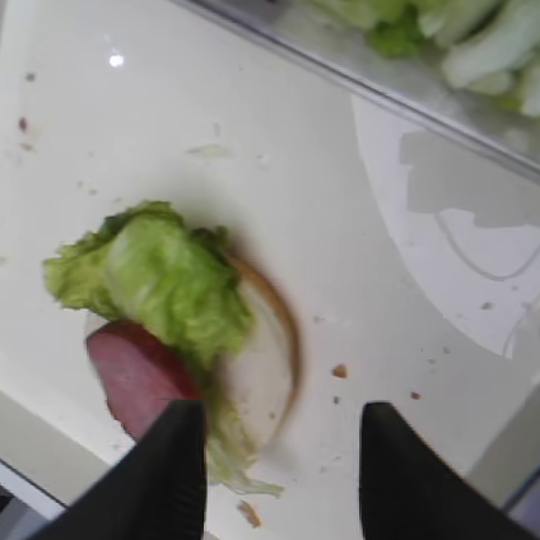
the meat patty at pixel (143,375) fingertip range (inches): 4
